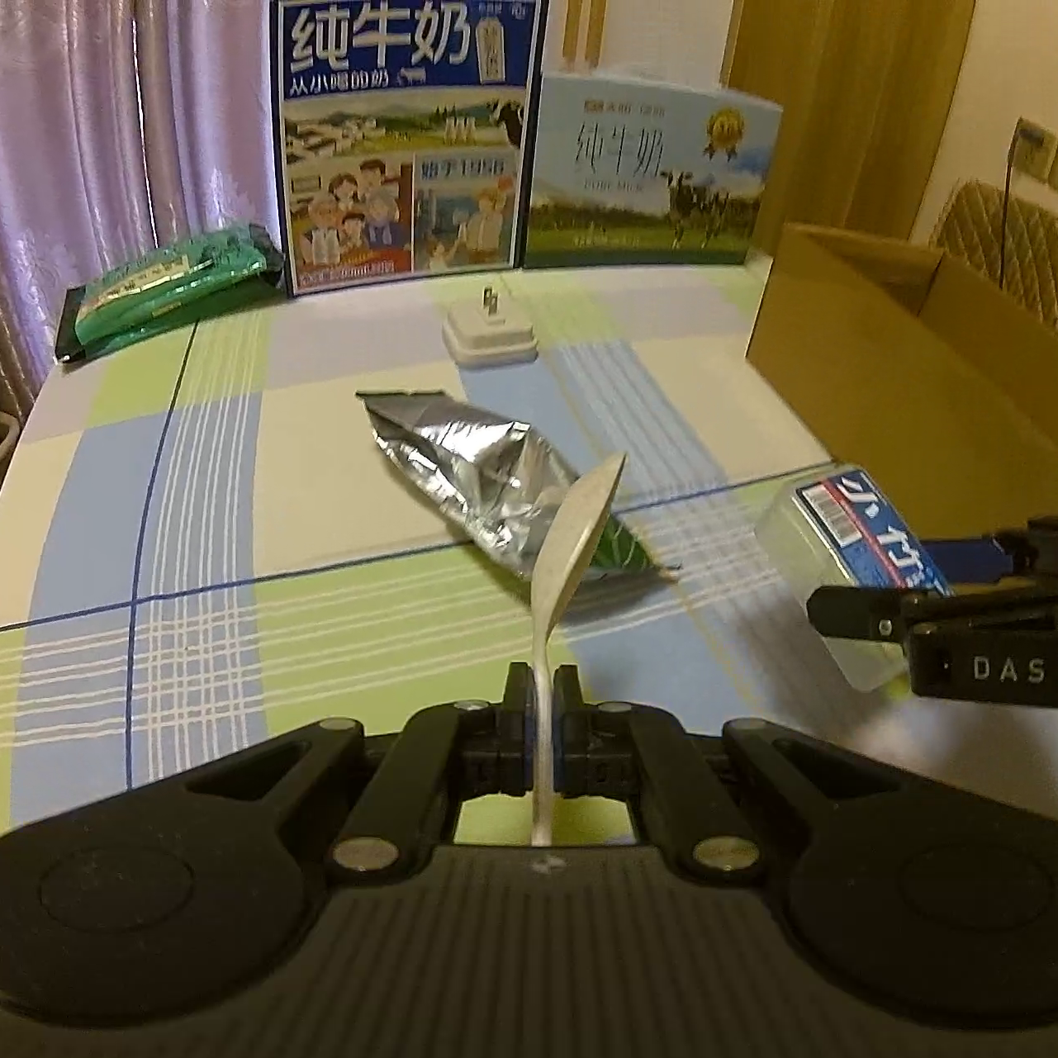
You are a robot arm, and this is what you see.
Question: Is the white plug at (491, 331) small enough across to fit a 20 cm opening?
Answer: yep

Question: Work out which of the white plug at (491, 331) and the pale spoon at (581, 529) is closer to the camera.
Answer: The pale spoon is closest.

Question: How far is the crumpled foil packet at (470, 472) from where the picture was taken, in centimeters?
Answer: About 32.0 cm.

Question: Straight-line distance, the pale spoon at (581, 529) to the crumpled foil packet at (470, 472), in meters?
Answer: ~0.175 m

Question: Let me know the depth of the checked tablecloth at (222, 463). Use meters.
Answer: It's 0.352 m away.

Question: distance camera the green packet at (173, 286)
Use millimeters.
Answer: About 428 mm from the camera.

